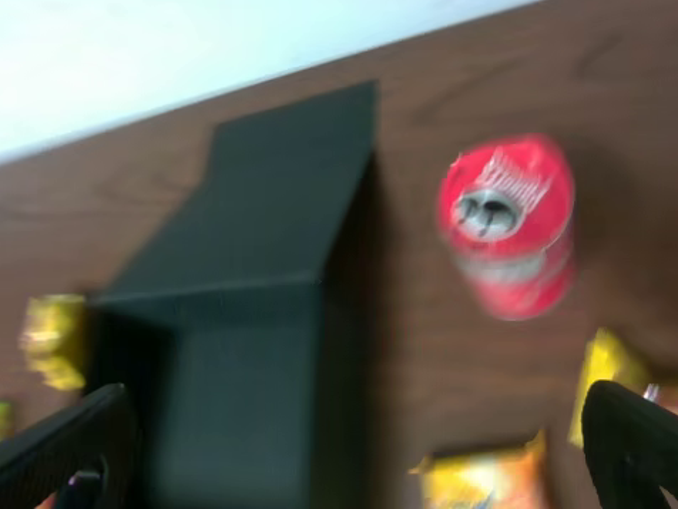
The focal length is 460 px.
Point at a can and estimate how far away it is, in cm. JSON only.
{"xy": [506, 194], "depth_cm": 23.4}
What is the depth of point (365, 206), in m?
0.388
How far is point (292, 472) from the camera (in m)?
0.319
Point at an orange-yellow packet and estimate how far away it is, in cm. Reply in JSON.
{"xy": [490, 479], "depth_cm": 25.3}
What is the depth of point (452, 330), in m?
0.319
